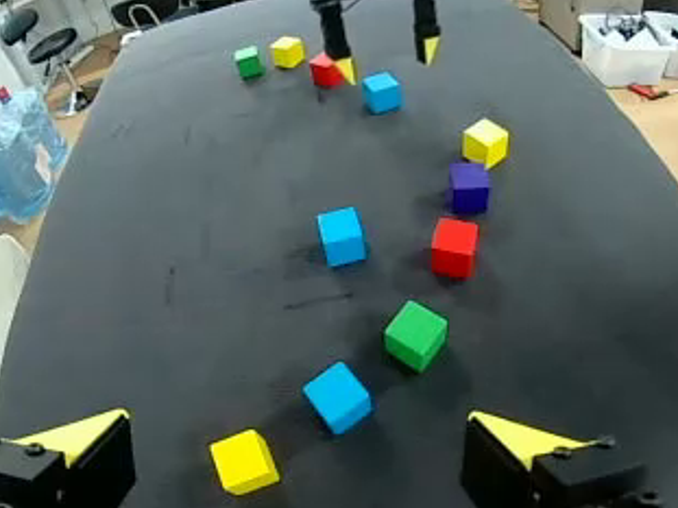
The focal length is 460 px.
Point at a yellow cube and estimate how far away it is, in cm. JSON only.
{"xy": [243, 458], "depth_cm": 25.3}
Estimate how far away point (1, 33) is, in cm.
202.1
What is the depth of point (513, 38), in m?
0.530
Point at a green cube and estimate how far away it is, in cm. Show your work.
Location: (417, 330)
Opposite edges: (399, 358), (431, 311)
Size in the image = √((431 − 399)² + (358 − 311)²) = 57 px
Real size ≈ 3.7 cm
Distance = focal length × real size / size in the image = 460 × 3.7 / 57 = 29.9 cm
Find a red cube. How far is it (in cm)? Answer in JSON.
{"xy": [456, 236], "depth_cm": 31.9}
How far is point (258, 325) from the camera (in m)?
0.344
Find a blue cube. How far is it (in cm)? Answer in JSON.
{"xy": [334, 393], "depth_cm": 26.9}
